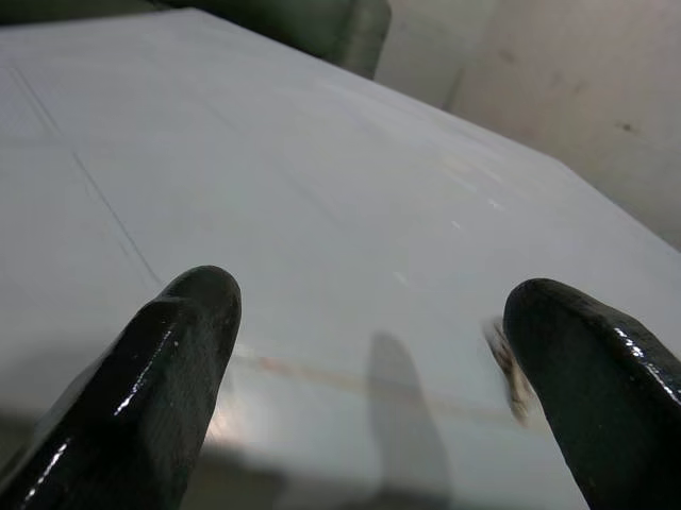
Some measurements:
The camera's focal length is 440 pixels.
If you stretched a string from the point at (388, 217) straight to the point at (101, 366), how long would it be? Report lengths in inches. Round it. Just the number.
9
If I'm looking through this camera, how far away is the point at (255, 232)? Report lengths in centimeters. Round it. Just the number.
20
